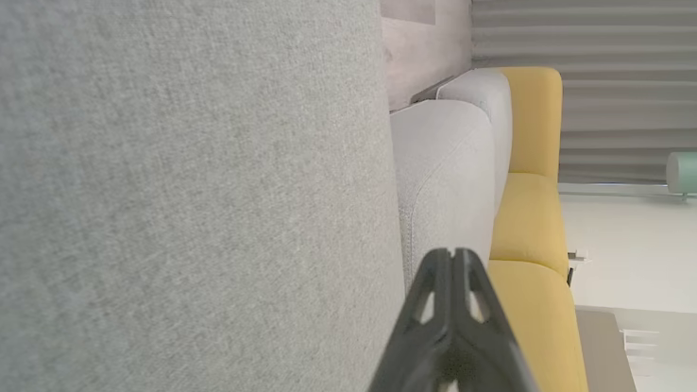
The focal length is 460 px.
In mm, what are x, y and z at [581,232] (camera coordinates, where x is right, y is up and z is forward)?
(1390, -215, 2553)

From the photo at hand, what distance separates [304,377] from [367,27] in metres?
0.245

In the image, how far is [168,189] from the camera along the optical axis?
0.163m

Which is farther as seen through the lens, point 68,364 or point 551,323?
point 551,323

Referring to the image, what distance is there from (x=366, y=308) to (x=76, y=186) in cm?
22.0

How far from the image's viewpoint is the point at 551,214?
2.074 m

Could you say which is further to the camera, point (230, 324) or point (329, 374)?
point (329, 374)

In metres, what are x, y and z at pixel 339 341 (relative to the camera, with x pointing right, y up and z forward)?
(-0.005, -0.087, 0.279)

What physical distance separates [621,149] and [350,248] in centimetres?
365.6

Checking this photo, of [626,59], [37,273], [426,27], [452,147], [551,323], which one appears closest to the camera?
[37,273]

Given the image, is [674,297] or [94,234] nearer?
[94,234]

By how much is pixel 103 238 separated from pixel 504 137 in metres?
2.130

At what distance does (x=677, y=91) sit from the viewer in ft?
9.846

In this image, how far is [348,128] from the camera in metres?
0.303

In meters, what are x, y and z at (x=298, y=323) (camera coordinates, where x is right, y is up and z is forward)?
(-0.024, -0.064, 0.235)

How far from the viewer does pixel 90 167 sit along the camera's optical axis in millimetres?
140

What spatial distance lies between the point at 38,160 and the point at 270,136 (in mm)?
100

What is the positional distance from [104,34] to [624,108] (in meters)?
3.756

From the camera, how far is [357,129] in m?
0.316

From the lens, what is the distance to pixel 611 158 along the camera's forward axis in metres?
3.305

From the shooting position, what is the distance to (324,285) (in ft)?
0.856

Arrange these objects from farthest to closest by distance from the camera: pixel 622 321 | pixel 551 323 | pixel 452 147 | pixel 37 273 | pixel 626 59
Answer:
1. pixel 626 59
2. pixel 622 321
3. pixel 551 323
4. pixel 452 147
5. pixel 37 273

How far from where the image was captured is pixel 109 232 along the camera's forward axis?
14.4 cm
